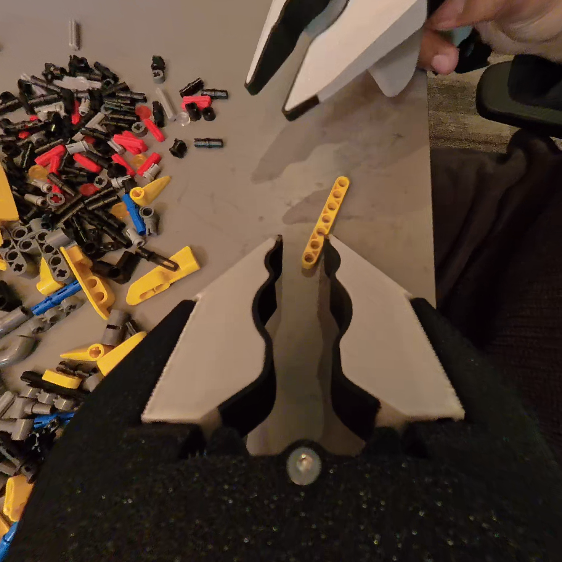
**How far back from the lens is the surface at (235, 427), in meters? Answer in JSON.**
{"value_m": 0.071}

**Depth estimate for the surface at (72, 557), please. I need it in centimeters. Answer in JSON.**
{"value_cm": 4.6}

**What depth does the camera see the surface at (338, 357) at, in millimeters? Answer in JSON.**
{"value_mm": 76}

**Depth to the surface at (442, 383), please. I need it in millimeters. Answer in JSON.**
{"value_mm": 68}

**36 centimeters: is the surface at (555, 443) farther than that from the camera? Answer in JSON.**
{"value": false}

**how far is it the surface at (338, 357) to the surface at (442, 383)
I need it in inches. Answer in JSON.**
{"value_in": 1.0}

